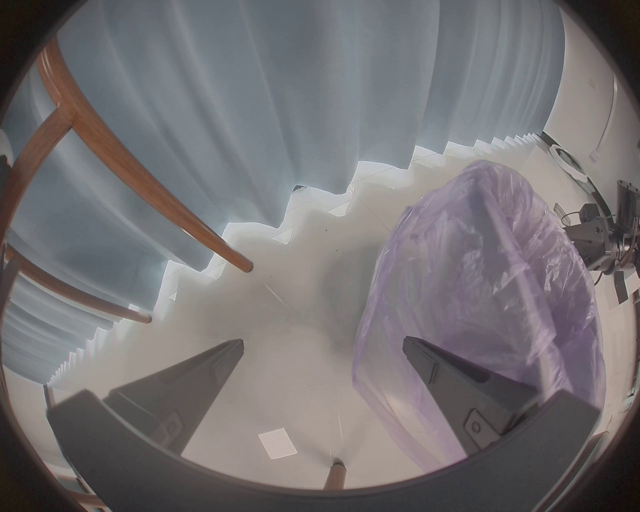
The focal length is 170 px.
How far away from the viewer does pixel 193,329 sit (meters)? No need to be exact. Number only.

0.32

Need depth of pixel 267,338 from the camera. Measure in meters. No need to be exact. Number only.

0.30

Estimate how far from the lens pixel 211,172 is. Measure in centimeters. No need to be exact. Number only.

27

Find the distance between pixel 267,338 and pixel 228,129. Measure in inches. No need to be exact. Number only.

14

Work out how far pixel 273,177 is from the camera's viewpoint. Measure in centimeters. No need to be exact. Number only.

32

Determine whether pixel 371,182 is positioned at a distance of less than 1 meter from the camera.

Yes.

